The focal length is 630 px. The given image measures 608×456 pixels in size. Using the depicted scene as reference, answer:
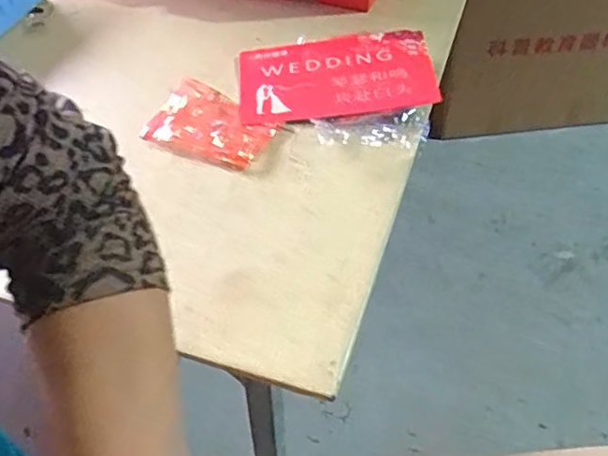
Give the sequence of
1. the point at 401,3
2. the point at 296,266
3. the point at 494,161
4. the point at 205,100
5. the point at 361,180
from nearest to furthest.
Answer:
1. the point at 296,266
2. the point at 361,180
3. the point at 205,100
4. the point at 401,3
5. the point at 494,161

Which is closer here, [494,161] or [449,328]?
[449,328]

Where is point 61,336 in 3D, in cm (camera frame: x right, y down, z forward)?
(-12.5, 5.6, 32.4)

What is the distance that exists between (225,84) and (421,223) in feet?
2.894

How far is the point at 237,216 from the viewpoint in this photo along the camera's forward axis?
0.856 metres

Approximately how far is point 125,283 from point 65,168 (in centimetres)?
6.9

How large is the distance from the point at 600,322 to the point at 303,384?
1161 mm

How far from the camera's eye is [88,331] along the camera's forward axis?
1.067ft

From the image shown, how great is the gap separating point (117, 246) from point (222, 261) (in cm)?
46.6

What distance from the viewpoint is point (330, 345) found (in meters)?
0.730

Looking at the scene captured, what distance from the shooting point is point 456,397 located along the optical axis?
1.442 meters

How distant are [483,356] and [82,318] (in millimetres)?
1334

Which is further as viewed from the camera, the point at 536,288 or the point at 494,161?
the point at 494,161

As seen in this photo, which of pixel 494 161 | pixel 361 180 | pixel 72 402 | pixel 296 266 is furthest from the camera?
pixel 494 161

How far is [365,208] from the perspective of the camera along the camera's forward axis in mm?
872

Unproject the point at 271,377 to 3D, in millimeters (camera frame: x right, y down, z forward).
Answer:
(-35, 165, 693)

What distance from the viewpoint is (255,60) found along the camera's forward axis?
1099mm

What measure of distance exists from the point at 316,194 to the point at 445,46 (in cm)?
65.4

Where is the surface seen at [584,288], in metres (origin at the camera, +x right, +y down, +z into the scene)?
(0.741, 0.159, 1.651)

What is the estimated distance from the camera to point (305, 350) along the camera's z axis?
726mm

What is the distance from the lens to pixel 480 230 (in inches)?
70.75

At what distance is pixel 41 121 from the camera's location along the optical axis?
12.57 inches

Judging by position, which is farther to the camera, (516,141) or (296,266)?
(516,141)
